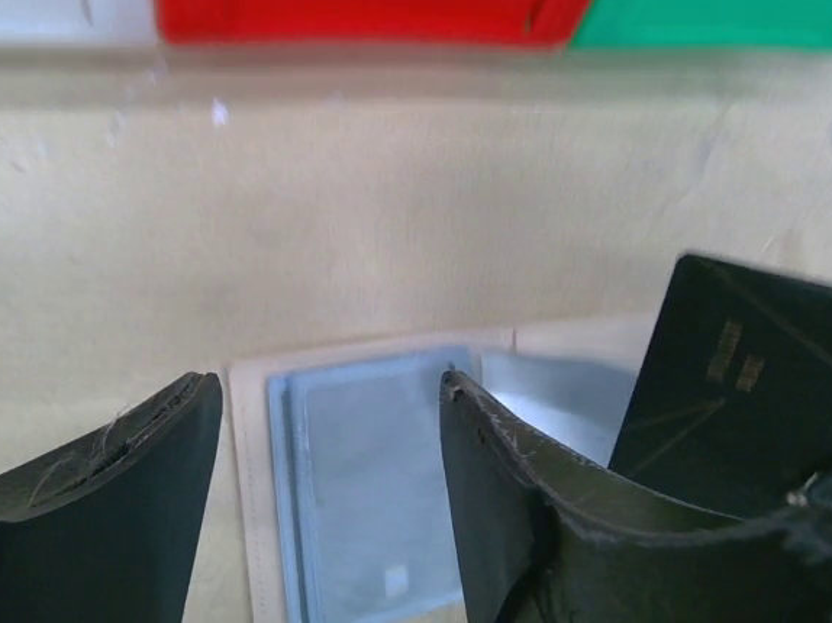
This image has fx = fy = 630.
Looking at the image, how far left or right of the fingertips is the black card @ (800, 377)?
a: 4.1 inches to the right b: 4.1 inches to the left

a

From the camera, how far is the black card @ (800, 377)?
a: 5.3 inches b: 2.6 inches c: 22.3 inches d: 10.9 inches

a

